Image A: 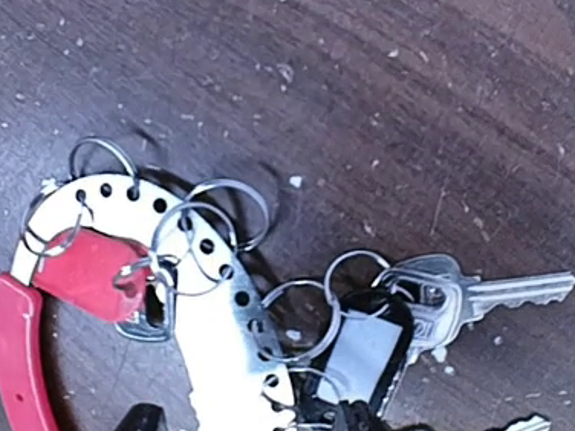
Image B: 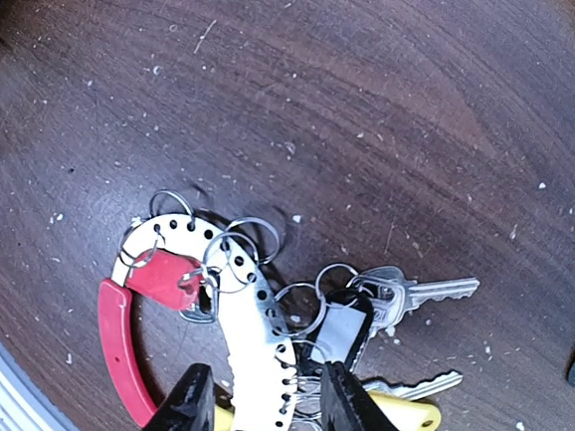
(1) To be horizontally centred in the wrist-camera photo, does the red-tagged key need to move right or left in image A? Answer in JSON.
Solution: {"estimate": "right"}
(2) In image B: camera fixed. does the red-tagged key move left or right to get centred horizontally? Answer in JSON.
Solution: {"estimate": "right"}
